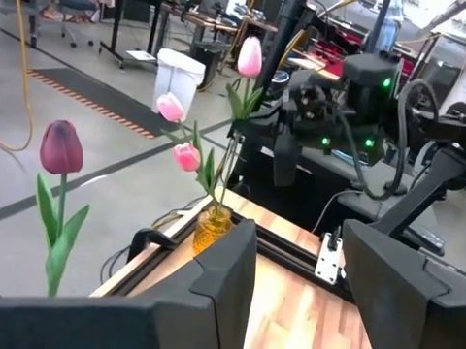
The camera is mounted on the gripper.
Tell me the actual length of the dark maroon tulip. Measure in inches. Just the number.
1.8
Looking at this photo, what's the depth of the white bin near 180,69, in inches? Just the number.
117.9
